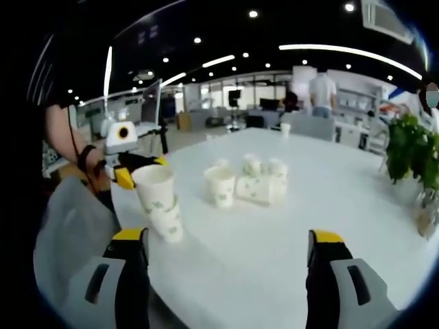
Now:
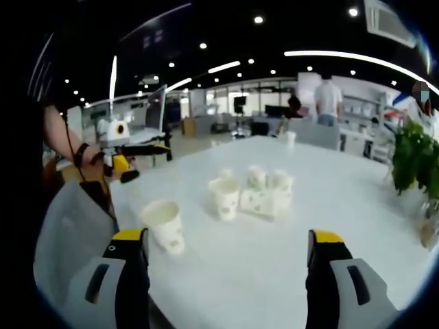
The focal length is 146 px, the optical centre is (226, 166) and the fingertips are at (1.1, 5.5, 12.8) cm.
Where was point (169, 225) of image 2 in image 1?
[168, 211]
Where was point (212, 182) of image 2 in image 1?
[208, 170]
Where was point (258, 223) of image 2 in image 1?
[254, 209]
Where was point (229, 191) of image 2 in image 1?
[225, 177]
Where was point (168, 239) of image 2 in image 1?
[167, 226]
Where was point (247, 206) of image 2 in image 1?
[244, 193]
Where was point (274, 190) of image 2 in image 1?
[269, 177]
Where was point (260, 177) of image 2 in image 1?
[255, 165]
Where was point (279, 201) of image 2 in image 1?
[274, 187]
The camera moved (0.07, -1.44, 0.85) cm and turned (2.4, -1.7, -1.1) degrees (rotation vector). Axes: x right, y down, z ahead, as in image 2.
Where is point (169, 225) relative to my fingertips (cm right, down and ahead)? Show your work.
In image 1: (168, 211)
Lens distortion: too large to triangulate
Estimated depth ≈ 20.3 cm
Right of the camera ≈ -8.9 cm
Down from the camera ≈ 9.2 cm
From the fingertips = (right, down, depth) - fingertips = (-8.9, 9.2, 20.3) - (1.1, 5.5, 12.8) = (-10.0, 3.7, 7.5) cm
Between the fingers? no
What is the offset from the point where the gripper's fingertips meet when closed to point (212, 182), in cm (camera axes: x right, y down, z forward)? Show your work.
In image 1: (208, 170)
Lens distortion: small
Corrected for the turn = (208, 170) rotated by (-2.4, 1.7, 1.1) degrees = (212, 176)
Disparity in y = 176 - 182 = -6 px, too small to triangulate
Estimated depth ≈ 33.1 cm
Right of the camera = (x - centre x) * depth / focal length = (212 - 226) * 33.1 / 146 = -3.2 cm
Down from the camera = (y - centre y) * depth / focal length = (182 - 166) * 33.1 / 146 = 3.6 cm
From the fingertips = (right, down, depth) - fingertips = (-3.2, 3.6, 33.1) - (1.1, 5.5, 12.8) = (-4.3, -1.9, 20.3) cm
Between the fingers? no
